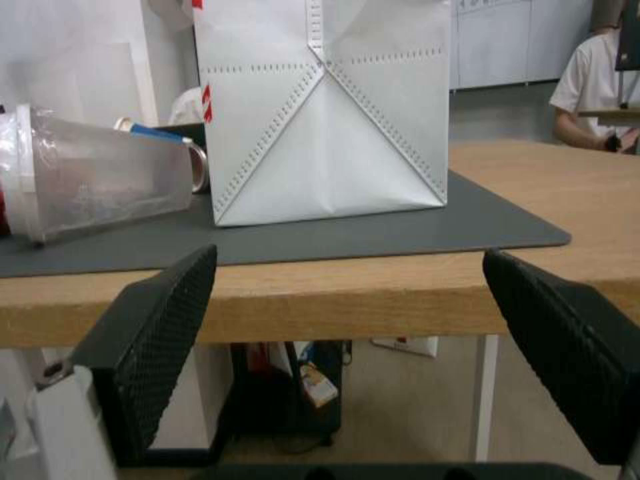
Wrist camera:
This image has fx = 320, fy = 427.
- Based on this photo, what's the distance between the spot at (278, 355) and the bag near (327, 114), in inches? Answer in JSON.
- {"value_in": 41.5}
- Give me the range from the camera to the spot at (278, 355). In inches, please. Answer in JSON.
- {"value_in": 48.3}
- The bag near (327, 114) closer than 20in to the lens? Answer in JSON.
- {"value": true}
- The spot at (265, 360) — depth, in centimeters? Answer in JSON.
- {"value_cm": 130.0}
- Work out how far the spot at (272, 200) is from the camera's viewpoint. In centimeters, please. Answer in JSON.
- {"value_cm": 27.9}
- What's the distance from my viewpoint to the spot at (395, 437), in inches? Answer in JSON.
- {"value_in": 44.2}
